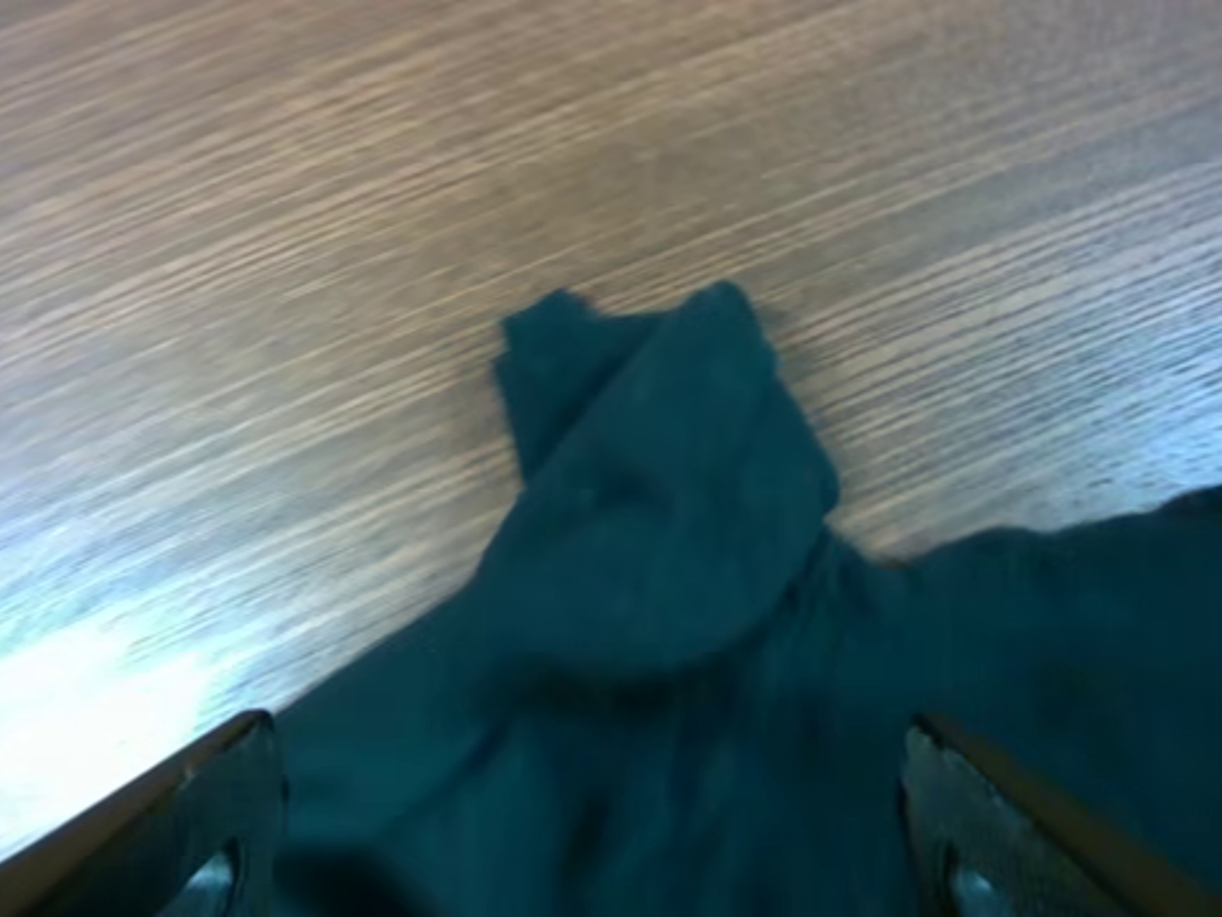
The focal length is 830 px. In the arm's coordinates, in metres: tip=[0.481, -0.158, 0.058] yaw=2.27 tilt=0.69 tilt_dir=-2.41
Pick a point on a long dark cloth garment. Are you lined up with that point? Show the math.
Long dark cloth garment: pixel (607, 747)
Spot straight below the gripper: (601, 718)
Error right in the picture ≈ 0.000 m
Error up in the picture ≈ -0.006 m
Picture right, in the arm's axes = (cos(yaw), sin(yaw)) = (cos(2.27), sin(2.27)) = (-0.644, 0.765)
Picture up, in the arm's axes = (-sin(yaw), cos(yaw)) = (-0.765, -0.644)
Move = error right * picture right + error up * picture up = 0.000 * (-0.644, 0.765) + (-0.006) * (-0.765, -0.644) = (0.005, 0.004) m
New position = tip + move = (0.481, -0.158) + (0.005, 0.004) = (0.486, -0.154) m
Distance to move = sqrt(0.005^2 + 0.004^2) = 0.006 m
Lined up (within 0.02 m)? 0.006 < 0.02, so yes
